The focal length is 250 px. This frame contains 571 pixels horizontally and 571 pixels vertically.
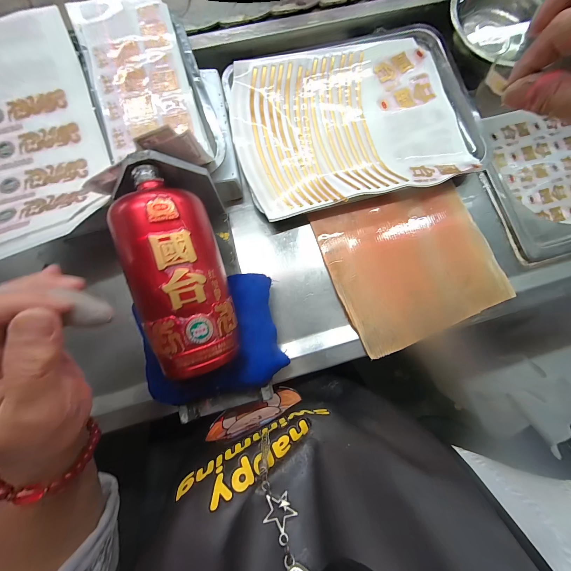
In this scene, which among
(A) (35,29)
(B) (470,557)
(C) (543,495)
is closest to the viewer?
(B) (470,557)

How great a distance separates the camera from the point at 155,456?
0.393 m

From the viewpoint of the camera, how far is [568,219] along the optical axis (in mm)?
511

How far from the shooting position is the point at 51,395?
0.454 feet

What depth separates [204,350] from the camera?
0.698ft

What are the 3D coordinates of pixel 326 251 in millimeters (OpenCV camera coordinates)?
(56, -46, 339)

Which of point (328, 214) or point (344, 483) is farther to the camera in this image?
point (328, 214)

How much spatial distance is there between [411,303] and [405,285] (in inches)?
0.99

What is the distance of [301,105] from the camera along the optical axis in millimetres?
374

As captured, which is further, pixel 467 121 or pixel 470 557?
pixel 467 121

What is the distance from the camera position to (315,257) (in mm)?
341

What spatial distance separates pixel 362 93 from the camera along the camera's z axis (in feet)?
1.253

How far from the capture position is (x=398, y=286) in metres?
0.342

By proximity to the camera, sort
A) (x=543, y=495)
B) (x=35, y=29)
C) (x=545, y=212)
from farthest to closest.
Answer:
1. (x=545, y=212)
2. (x=35, y=29)
3. (x=543, y=495)

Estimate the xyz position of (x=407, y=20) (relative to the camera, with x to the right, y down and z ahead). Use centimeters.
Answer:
(19.1, -41.6, 39.0)

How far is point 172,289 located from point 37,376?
9.1cm

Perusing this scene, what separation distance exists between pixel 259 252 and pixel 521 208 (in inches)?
14.90

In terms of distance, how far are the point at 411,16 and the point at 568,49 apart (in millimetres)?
371

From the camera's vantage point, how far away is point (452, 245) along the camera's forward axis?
34.4cm

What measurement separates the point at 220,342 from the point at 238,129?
291mm

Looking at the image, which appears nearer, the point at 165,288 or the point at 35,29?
the point at 165,288

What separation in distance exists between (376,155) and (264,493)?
41.0 centimetres

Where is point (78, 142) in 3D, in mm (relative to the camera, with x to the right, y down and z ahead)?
(-255, -176, 306)
